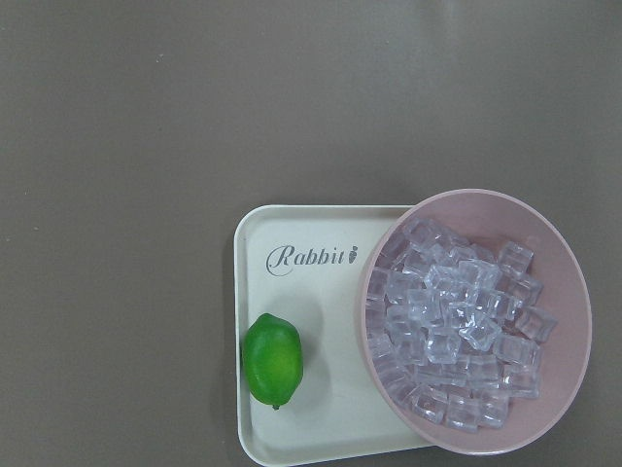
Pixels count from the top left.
Q1. Determine the distance from the surface at (x=589, y=202) to the ice @ (x=458, y=330).
A1. 25.9 centimeters

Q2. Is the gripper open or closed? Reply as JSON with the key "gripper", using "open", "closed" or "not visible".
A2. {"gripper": "not visible"}

Q3. Camera-to-ice @ (x=458, y=330) range?
A3. 37.1 centimeters

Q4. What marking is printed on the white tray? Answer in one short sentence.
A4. The tray has the word "Rabbit" printed on it in grey lettering, with a small motif beside it.

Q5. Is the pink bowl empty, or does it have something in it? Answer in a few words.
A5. It has something in it.

